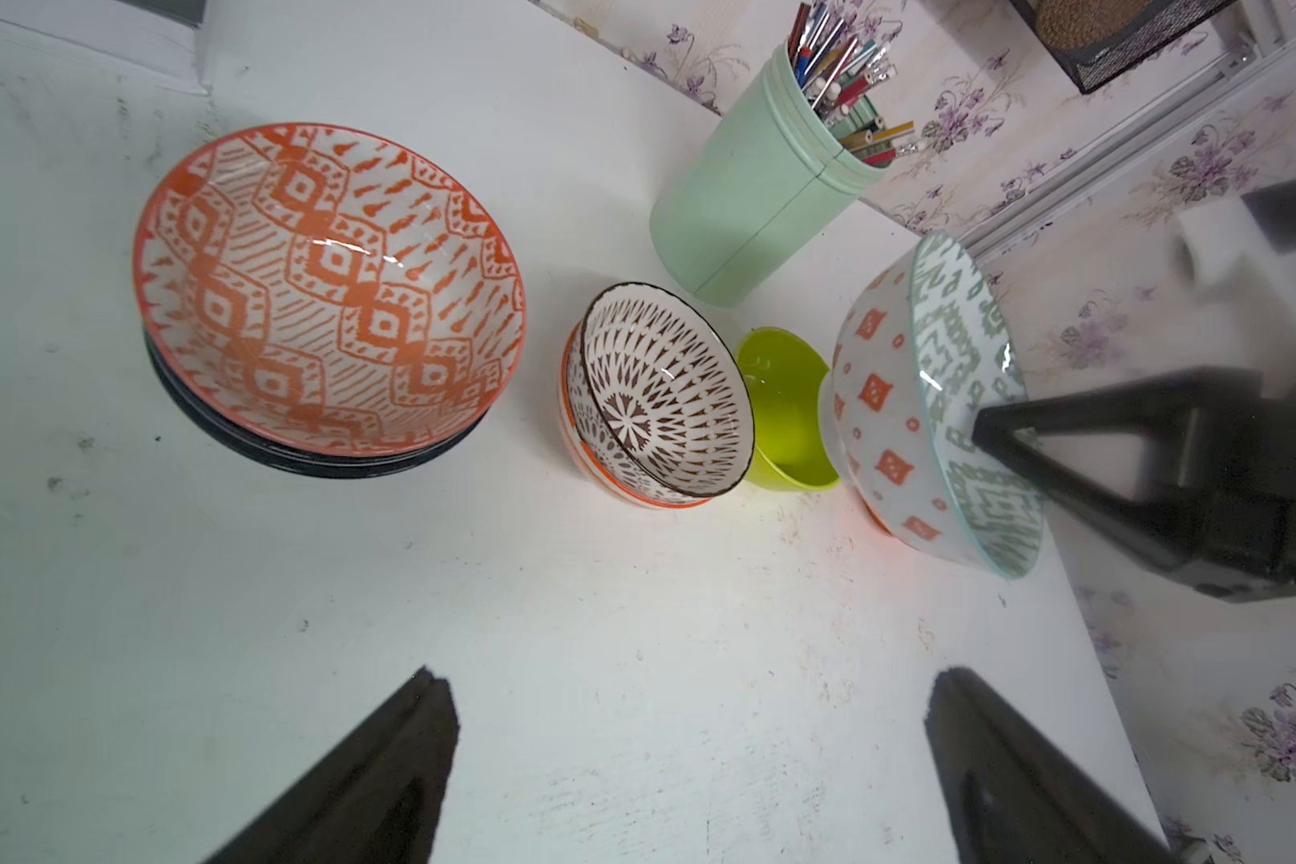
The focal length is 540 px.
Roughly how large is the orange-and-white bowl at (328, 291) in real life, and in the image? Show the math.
Actual span ≈ 12.0 cm
Edges: (329, 125), (329, 476)
Apparent span = 476 - 125 = 351 px
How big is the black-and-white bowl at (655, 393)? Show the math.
Actual span ≈ 11.6 cm
Edges: (639, 282), (669, 508)
Apparent span = √((669 - 639)² + (508 - 282)²) = 228 px
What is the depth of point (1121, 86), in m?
0.676
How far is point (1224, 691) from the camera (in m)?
0.590
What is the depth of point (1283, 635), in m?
0.563
